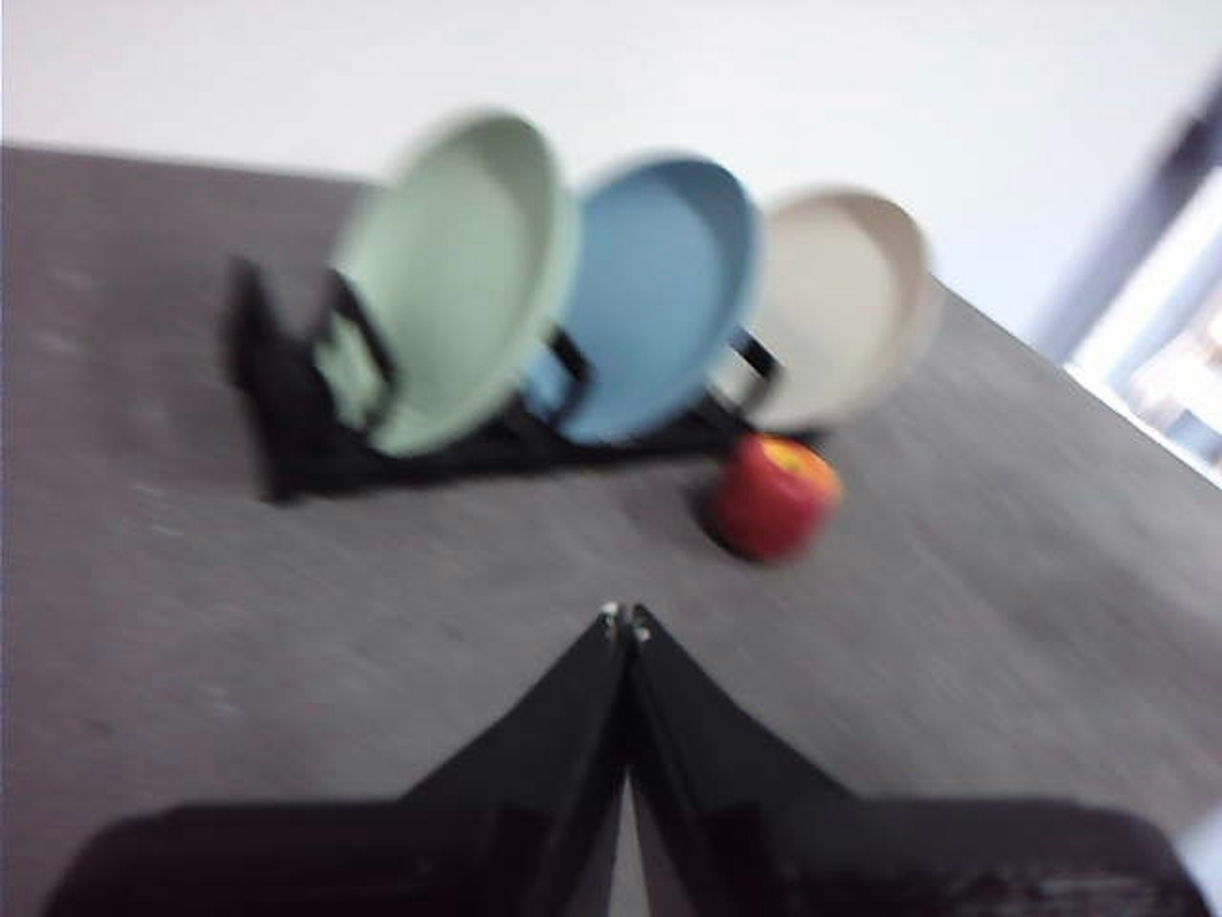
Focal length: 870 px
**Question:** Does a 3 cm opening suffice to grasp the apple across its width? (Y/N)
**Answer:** N

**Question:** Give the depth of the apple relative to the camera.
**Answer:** 51 cm

